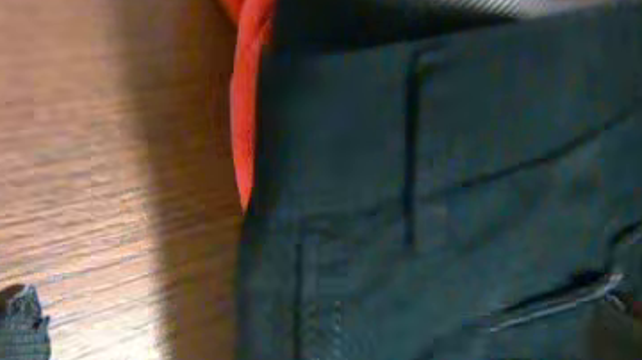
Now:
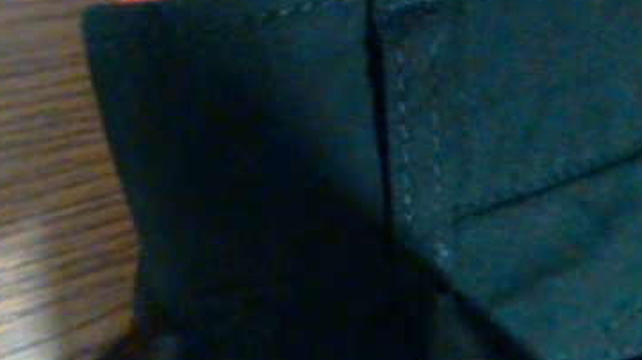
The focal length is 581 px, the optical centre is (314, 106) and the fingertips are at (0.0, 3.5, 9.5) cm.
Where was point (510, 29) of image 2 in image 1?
[484, 78]
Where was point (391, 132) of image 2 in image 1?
[412, 131]
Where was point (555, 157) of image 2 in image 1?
[503, 157]
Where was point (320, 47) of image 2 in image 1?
[379, 80]
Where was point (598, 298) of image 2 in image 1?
[529, 249]
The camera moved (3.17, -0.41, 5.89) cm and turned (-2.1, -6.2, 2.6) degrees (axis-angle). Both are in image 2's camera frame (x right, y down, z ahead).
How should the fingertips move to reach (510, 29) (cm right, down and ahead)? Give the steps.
Match in image 1: (484, 78)
Lens distortion: small
Corrected for the turn = (484, 78) rotated by (2.1, 6.2, -2.6) degrees = (553, 46)
Shift in x = 553 - 510 = 43 px
Pixels from centre = 553 - 314 = 239 px
Depth = (focal length * move right - pixels from centre * move ahead) / shift = (581 * 3.17 - 239 * 5.89) / 43 = (1841.77 - 1407.71) / 43 = 434.06 / 43 = 10.1 cm
Right of the camera = (x - centre x) * depth / focal length = (510 - 314) * 10.1 / 581 = 3.4 cm
Down from the camera = (y - centre y) * depth / focal length = (29 - 106) * 10.1 / 581 = -1.3 cm
From the fingertips = (right, down, depth) - fingertips = (3.4, -1.3, 10.1) - (0.0, 3.5, 9.5) = (3.4, -4.8, 0.6) cm
Would closing now pinch that exact spot? no
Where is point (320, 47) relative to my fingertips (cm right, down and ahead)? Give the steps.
Match in image 1: (379, 80)
Lens distortion: small
Corrected for the turn = (379, 80) rotated by (2.1, 6.2, -2.6) degrees = (442, 54)
Shift in x = 442 - 320 = 122 px
Pixels from centre = 442 - 314 = 128 px
Depth = (focal length * move right - pixels from centre * move ahead) / shift = (581 * 3.17 - 128 * 5.89) / 122 = (1841.77 - 753.92) / 122 = 1087.85 / 122 = 8.9 cm
Right of the camera = (x - centre x) * depth / focal length = (320 - 314) * 8.9 / 581 = 0.1 cm
Down from the camera = (y - centre y) * depth / focal length = (47 - 106) * 8.9 / 581 = -0.9 cm
From the fingertips = (right, down, depth) - fingertips = (0.1, -0.9, 8.9) - (0.0, 3.5, 9.5) = (0.1, -4.4, -0.6) cm
Would closing now pinch that exact spot? no
